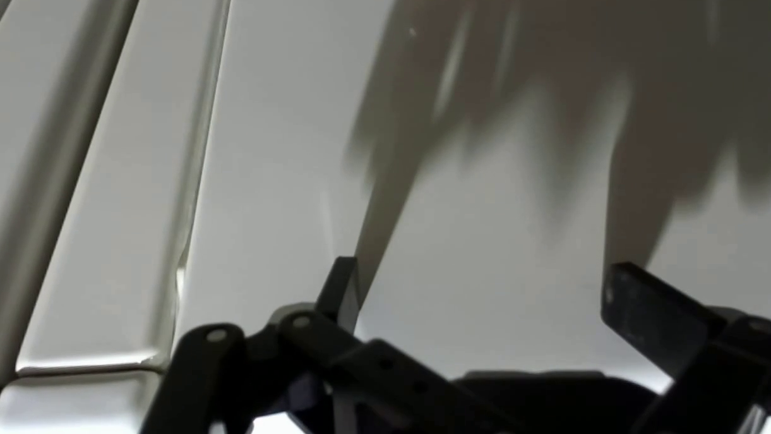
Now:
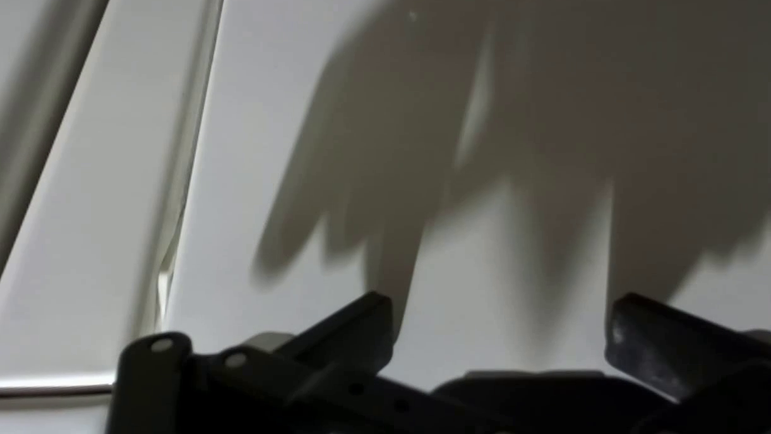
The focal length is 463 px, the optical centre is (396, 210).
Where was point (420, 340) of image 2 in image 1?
[404, 317]
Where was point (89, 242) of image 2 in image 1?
[117, 244]
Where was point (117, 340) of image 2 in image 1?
[145, 325]
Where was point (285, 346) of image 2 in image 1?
on the gripper
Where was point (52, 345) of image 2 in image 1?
[89, 332]
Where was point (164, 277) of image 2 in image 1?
[181, 271]
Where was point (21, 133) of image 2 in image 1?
[55, 154]
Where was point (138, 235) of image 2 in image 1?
[158, 236]
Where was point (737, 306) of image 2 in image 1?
[684, 277]
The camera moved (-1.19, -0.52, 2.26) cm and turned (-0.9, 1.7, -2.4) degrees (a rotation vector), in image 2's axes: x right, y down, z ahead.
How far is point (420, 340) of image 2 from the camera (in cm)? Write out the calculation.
Match in image 1: (404, 317)
Lens distortion: small
Corrected for the turn = (404, 317) rotated by (0.9, -1.7, 2.4) degrees = (386, 309)
Parallax in x = 386 - 420 = -34 px
Pixels from centre = 386 - 396 = -10 px
Depth = (focal length * move right - pixels from centre * move ahead) / parallax = (463 * (-1.19) - (-10) * 2.26) / (-34) = (-550.97 - (-22.6)) / (-34) = -528.37 / (-34) = 15.5 cm
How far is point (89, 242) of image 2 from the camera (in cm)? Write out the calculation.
Match in image 1: (117, 244)
Lens distortion: small
Corrected for the turn = (117, 244) rotated by (0.9, -1.7, 2.4) degrees = (97, 225)
Parallax in y = 225 - 242 = -17 px
Pixels from centre = 225 - 210 = 15 px
Depth = (focal length * move down - pixels from centre * move ahead) / parallax = (463 * (-0.52) - 15 * 2.26) / (-17) = (-240.76 - 33.9) / (-17) = -274.66 / (-17) = 16.2 cm
